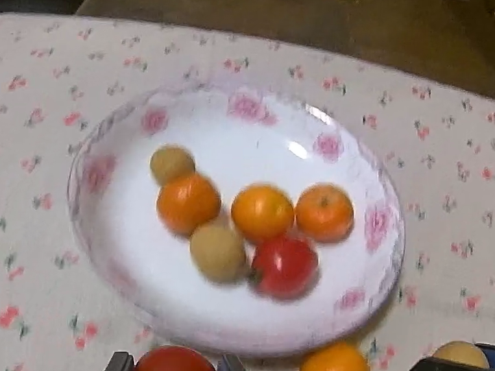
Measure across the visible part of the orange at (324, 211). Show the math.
Actual span ~ 3.3 cm
Edge pixels: (324, 183), (324, 242)
Apparent span = 242 - 183 = 59 px
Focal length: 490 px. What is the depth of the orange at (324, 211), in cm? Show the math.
Depth = focal length * actual span / apparent span = 490 * 3.3 / 59 = 27.4 cm
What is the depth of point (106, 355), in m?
0.24
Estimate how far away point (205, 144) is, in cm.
30.6
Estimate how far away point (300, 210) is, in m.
0.27
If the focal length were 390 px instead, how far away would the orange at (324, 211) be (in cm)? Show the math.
Depth = focal length * actual span / apparent span = 390 * 3.3 / 59 = 21.8 cm
